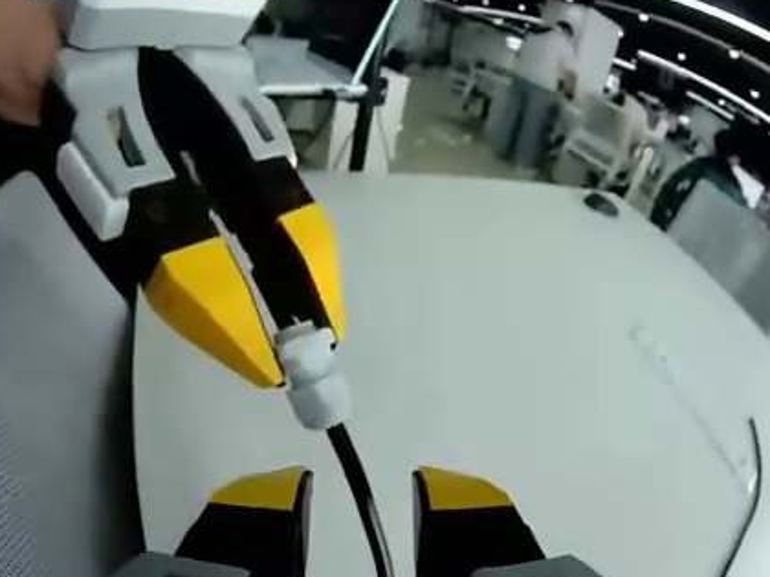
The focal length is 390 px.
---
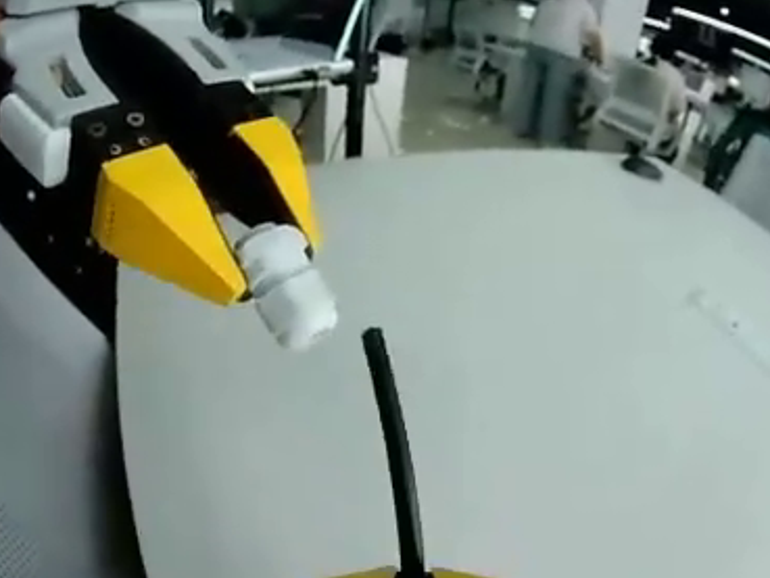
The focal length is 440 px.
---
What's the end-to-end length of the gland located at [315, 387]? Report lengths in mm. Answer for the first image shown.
~34 mm.

